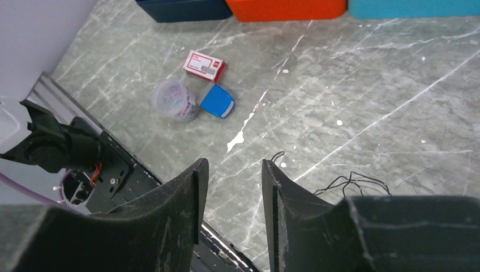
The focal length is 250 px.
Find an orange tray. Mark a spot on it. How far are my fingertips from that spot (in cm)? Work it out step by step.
Where the fingertips would meet: pixel (234, 165), depth ~ 14.9 cm
Orange tray: pixel (252, 11), depth ~ 38.7 cm
Forward = object depth - fingertip depth = 38.7 - 14.9 = 23.8 cm
Right of the fingertips ~ 1.9 cm
Down from the fingertips ~ -21.5 cm
Distance = sqrt(forward**2 + right**2 + down**2) = sqrt(23.8**2 + 1.9**2 + (-21.5)**2) = 32.1 cm
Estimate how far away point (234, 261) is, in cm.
34.1
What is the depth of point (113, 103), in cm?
49.0
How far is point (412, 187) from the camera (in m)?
0.287
